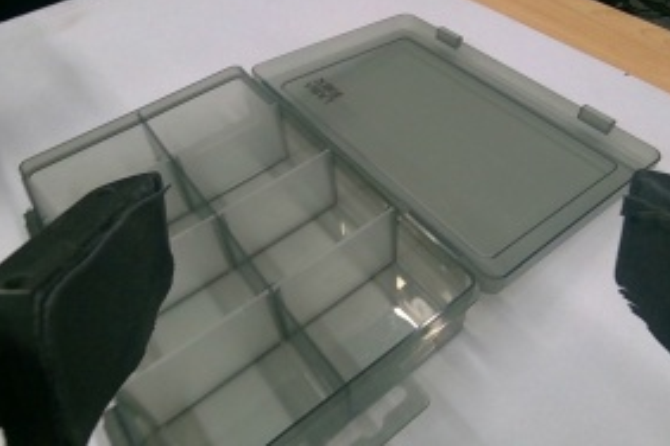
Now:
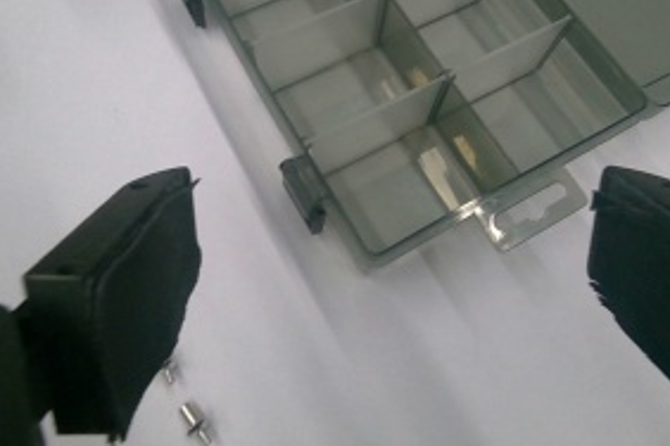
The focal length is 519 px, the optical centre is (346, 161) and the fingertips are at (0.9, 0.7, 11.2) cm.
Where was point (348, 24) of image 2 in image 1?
[197, 252]
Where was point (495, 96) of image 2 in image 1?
[358, 295]
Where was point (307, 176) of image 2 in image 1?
[138, 432]
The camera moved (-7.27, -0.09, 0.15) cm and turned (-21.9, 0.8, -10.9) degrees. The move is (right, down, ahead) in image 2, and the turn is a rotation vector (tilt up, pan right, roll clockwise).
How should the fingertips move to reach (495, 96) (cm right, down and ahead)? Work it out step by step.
Match in image 1: (358, 295)
Lens distortion: small
Corrected for the turn = (358, 295) rotated by (21.9, -0.8, 10.9) degrees = (344, 94)
Disparity in x = 344 - 495 = -151 px
Pixels from centre = 344 - 346 = -2 px
Depth = (focal length × move right - pixels from centre × move ahead) / disparity = (519 × (-7.27) - (-2) × 0.15) / (-151) = (-3773.13 - (-0.3)) / (-151) = -3772.83 / (-151) = 25.0 cm
Right of the camera = (x - centre x) × depth / focal length = (495 - 346) × 25.0 / 519 = 7.2 cm
Down from the camera = (y - centre y) × depth / focal length = (96 - 161) × 25.0 / 519 = -3.1 cm
From the fingertips = (right, down, depth) - fingertips = (7.2, -3.1, 25.0) - (0.9, 0.7, 11.2) = (6.3, -3.8, 13.8) cm
Would closing now pinch that exact spot? no
